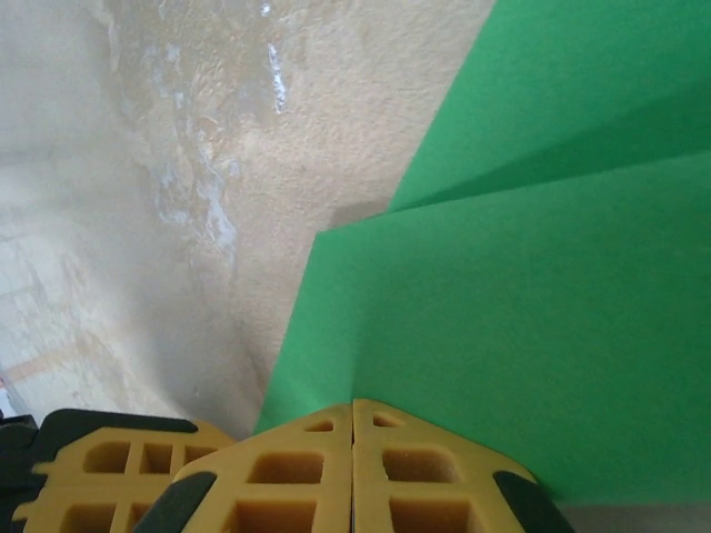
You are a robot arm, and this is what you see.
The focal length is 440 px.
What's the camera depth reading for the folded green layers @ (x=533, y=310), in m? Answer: 0.062
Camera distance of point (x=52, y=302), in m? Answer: 0.265
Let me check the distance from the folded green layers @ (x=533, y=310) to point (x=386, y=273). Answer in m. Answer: 0.026
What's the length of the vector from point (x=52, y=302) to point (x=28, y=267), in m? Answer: 0.040
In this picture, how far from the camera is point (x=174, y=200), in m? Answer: 0.125
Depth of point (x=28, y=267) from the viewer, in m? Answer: 0.283
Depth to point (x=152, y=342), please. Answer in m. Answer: 0.171
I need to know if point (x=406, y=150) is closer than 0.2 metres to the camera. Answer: yes
